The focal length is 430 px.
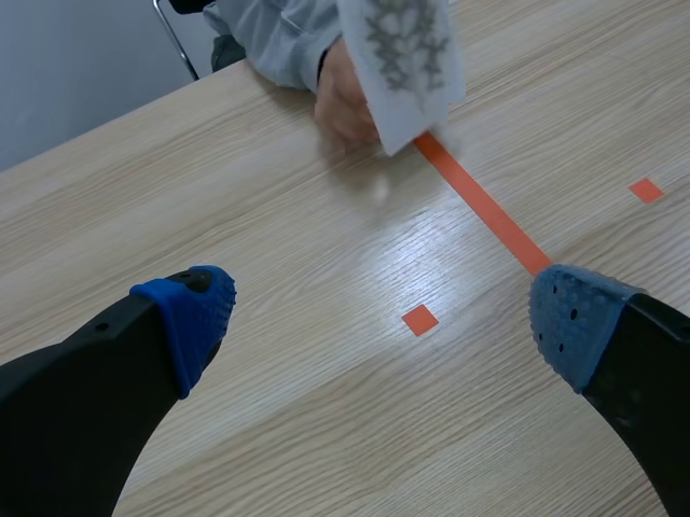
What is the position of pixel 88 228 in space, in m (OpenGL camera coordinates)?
(-0.255, 0.038, -0.414)

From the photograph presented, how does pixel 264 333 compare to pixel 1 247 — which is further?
pixel 1 247

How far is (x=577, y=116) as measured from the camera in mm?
390

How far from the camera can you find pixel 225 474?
28.7 cm

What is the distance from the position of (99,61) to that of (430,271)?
0.87 metres

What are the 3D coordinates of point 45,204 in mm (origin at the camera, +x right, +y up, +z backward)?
(-317, 66, -440)

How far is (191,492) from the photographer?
285mm

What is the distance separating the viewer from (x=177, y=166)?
1.432 feet

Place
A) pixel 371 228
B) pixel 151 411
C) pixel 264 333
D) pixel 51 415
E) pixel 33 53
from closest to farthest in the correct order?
pixel 51 415, pixel 151 411, pixel 264 333, pixel 371 228, pixel 33 53

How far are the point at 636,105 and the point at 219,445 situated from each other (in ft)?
1.51

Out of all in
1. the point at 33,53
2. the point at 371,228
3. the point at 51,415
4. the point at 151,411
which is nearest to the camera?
the point at 51,415

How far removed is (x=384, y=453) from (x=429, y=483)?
3.3cm

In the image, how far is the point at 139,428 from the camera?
0.08 metres

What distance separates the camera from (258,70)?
46.1 cm

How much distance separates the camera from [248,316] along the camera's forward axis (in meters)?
0.34

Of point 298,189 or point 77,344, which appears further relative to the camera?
point 298,189

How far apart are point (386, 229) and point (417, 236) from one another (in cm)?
2.7

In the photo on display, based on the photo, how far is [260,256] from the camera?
1.204 feet

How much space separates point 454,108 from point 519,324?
229 millimetres

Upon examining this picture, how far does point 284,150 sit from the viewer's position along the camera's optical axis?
0.42 m

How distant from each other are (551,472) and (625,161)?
26.5 cm

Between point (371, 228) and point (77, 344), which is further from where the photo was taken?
point (371, 228)

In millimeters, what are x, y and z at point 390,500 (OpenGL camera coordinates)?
(27, -147, -265)
